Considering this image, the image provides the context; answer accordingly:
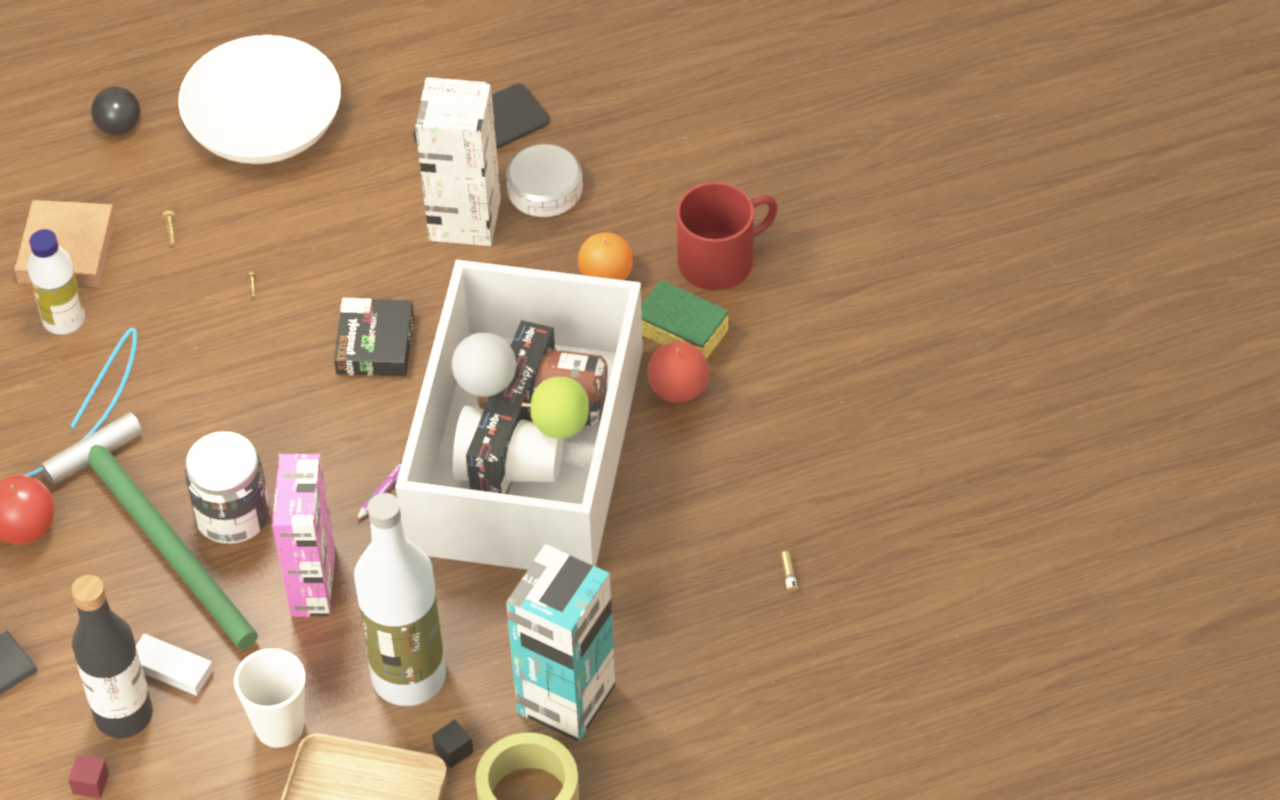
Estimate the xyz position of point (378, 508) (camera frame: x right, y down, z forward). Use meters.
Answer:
(-0.247, 0.103, 3.081)

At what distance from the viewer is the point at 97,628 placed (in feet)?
10.327

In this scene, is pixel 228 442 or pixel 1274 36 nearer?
pixel 228 442

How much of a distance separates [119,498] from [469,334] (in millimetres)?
425

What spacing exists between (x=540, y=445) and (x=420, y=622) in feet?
0.964

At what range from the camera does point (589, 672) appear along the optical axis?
3212 mm

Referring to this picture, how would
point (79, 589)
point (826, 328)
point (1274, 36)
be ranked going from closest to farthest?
1. point (79, 589)
2. point (826, 328)
3. point (1274, 36)

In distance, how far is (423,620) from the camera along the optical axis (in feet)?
10.478

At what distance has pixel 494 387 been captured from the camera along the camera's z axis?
11.124ft

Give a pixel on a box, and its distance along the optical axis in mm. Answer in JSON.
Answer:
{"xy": [73, 236], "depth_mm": 3645}

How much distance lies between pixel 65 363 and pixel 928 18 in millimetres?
1088

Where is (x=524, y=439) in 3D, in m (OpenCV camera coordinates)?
(-0.121, 0.041, 3.405)

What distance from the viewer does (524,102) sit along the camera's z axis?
3771mm

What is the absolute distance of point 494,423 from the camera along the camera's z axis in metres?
3.404

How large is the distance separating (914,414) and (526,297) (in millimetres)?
436

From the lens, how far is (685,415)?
3511 millimetres

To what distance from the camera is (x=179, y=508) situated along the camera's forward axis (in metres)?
3.452

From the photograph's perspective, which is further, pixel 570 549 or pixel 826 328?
pixel 826 328
